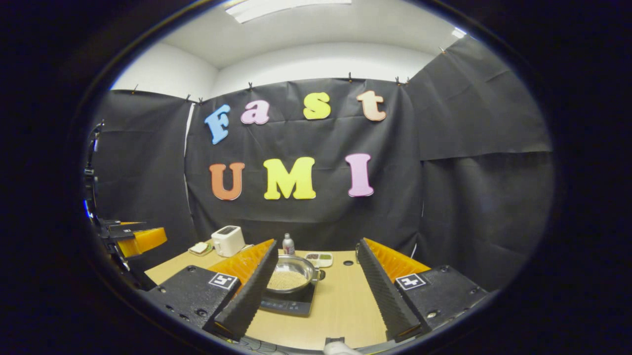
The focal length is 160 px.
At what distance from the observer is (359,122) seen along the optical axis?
3.342 feet

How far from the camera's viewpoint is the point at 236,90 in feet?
3.98

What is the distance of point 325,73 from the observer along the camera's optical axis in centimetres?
111.6

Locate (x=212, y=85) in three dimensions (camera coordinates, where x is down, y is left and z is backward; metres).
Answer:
(-1.400, 1.328, -1.306)

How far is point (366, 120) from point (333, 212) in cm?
76.2

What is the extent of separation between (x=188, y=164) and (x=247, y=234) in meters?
0.88

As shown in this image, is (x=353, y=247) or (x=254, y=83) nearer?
(x=353, y=247)

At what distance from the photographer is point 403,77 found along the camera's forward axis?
1.00m

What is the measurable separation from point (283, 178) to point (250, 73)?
4.630ft

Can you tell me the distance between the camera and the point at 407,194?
94.8 cm

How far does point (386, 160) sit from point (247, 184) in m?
0.99

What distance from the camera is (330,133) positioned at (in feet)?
3.49

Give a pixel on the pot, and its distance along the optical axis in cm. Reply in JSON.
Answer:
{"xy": [292, 275], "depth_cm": 58.0}

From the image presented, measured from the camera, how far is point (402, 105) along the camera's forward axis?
96.9cm

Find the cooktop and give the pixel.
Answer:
(291, 301)

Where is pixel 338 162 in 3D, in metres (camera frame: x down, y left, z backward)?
(-0.147, -0.147, -1.038)

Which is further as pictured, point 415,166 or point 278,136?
point 278,136

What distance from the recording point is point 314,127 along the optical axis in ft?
3.52

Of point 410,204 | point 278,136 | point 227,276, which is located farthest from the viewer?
point 278,136
